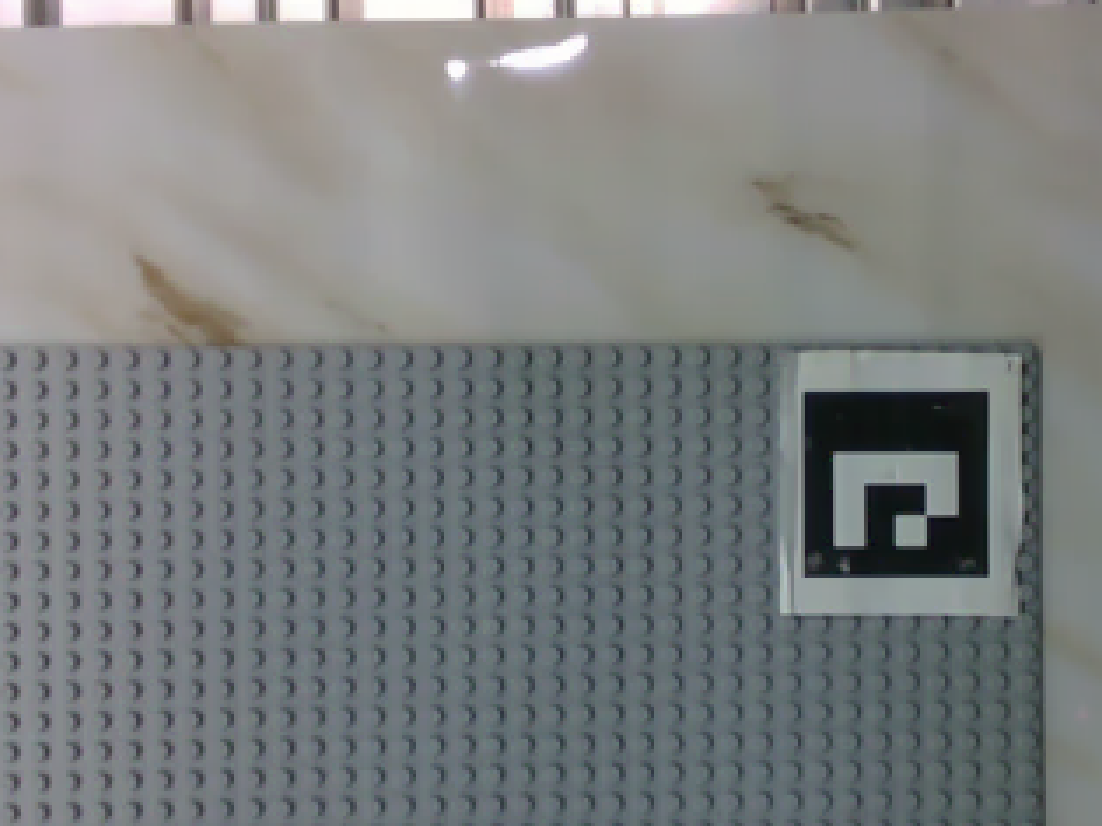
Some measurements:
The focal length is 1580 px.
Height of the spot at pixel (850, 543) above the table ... 0.0 centimeters
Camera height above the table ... 42.4 centimeters
